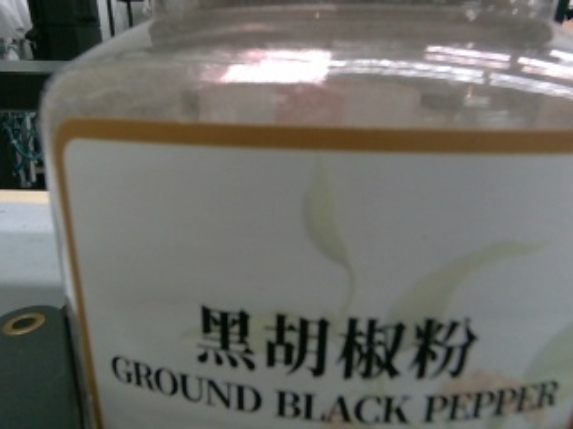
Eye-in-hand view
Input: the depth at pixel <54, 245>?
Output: Its depth is about 1.1 feet.
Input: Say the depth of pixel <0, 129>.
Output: 5.9 feet.
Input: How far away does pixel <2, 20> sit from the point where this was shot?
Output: Looks like 6.8 feet.
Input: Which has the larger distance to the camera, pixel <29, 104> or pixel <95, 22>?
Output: Pixel <95, 22> is further.
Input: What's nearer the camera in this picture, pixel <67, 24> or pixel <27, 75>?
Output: pixel <27, 75>
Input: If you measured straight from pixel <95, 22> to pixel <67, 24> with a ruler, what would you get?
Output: 0.6 feet or so.
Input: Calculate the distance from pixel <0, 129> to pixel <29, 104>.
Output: About 6.9 feet.
